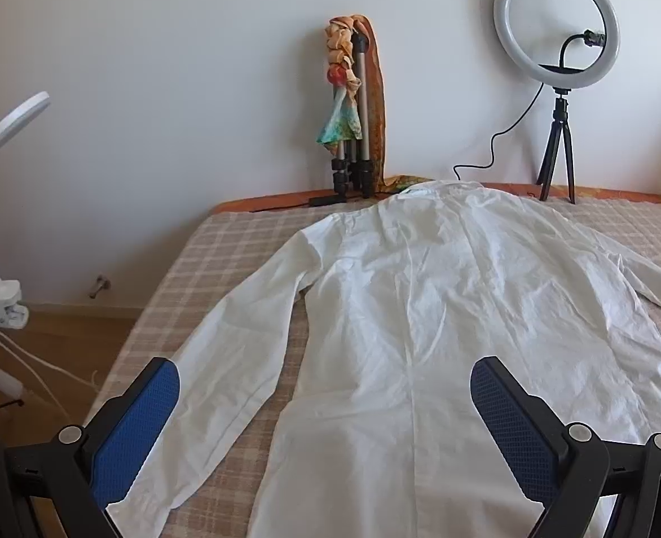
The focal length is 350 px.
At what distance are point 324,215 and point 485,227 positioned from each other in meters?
0.268

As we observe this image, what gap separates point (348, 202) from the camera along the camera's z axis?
2.045 ft

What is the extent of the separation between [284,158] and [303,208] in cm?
12.4

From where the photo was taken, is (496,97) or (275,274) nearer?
(275,274)

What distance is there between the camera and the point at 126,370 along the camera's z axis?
13.23 inches

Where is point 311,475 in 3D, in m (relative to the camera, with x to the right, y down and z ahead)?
(-0.014, 0.158, 0.230)

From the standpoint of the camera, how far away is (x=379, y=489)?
21.1 centimetres

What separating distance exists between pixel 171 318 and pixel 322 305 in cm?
19.9

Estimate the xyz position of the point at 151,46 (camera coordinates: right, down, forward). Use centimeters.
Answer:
(-35.7, -44.3, 51.9)

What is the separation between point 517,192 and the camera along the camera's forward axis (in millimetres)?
610

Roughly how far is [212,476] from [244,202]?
553 mm

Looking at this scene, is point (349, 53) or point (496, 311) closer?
point (496, 311)

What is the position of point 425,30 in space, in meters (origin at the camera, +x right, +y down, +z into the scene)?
(0.172, -0.423, 0.494)

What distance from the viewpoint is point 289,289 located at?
1.247 feet

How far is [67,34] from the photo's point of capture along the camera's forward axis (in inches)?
18.67

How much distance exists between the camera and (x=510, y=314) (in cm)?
33.4

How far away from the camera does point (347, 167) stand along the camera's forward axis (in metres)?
0.626

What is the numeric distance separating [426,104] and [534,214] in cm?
28.2

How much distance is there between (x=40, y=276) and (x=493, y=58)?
4.811 ft

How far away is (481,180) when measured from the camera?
0.657 m

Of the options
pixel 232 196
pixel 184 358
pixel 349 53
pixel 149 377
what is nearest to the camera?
pixel 149 377

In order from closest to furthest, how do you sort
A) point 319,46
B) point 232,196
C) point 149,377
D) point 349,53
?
point 149,377
point 349,53
point 319,46
point 232,196
